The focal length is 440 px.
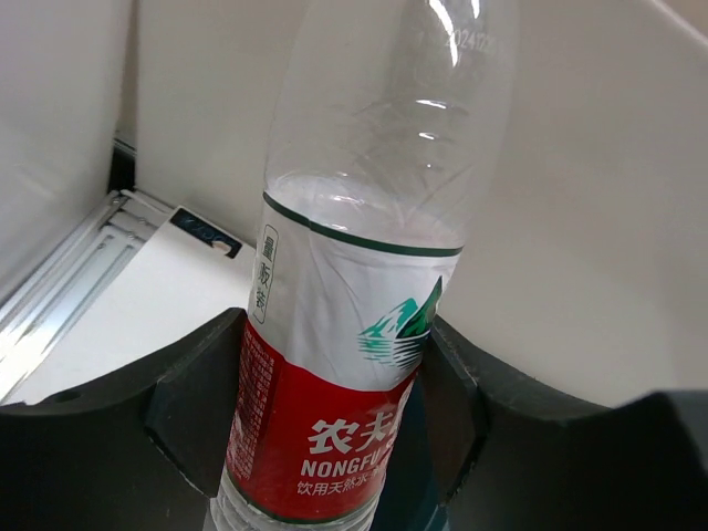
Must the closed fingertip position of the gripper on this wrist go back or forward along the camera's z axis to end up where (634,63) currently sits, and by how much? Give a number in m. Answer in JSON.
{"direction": "forward", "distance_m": 0.196}

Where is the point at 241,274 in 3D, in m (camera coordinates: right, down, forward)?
(-0.156, 0.008, 0.655)

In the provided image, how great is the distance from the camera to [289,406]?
0.383 ft

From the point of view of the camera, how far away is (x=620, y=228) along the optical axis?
464 mm

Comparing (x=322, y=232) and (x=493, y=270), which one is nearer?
(x=322, y=232)

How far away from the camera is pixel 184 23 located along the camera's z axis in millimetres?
431

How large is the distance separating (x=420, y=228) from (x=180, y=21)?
0.441m

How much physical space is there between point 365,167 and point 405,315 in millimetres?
39

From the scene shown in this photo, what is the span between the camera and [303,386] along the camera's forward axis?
0.375 ft

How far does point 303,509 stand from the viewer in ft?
0.421

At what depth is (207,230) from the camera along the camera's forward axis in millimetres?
665

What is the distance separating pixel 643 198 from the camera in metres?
0.429

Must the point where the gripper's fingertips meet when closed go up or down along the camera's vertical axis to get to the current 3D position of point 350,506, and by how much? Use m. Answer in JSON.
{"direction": "down", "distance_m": 0.057}

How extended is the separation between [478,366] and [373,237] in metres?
0.038

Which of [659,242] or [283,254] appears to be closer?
[283,254]

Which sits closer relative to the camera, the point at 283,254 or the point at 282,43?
the point at 283,254

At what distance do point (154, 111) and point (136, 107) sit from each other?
0.026 metres

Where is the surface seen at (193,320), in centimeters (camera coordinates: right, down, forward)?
(-20.8, 6.9, 59.0)

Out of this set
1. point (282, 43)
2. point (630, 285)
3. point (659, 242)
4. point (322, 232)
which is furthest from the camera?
point (630, 285)

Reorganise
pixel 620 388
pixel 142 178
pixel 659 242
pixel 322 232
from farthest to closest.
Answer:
pixel 620 388 → pixel 142 178 → pixel 659 242 → pixel 322 232

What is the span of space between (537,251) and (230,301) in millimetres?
416

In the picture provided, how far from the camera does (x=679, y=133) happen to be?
1.230ft

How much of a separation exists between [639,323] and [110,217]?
2.456 ft

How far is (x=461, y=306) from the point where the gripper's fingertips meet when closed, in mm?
535

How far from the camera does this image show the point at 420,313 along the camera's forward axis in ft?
0.374

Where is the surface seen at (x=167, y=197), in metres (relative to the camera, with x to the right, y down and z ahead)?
(-0.273, -0.111, 0.665)

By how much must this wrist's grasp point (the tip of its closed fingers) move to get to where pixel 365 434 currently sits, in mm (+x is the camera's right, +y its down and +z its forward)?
(11, 31, -25)
